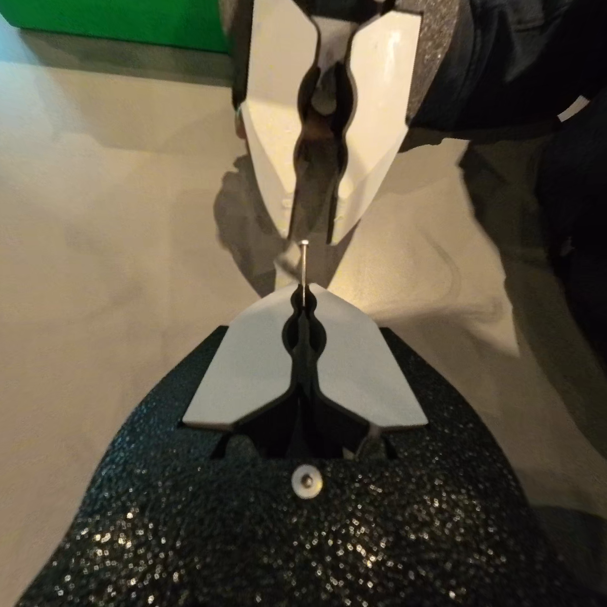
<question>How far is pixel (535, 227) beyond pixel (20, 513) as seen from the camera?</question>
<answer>about 7.9 cm</answer>
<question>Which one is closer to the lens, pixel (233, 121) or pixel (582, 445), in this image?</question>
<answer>pixel (582, 445)</answer>
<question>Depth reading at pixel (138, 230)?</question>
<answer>about 16.4 cm</answer>
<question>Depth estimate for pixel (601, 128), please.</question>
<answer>about 15.6 cm</answer>
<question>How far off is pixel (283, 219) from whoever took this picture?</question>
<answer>about 11.4 cm</answer>
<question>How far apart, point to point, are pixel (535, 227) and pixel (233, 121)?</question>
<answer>about 24.6 cm</answer>
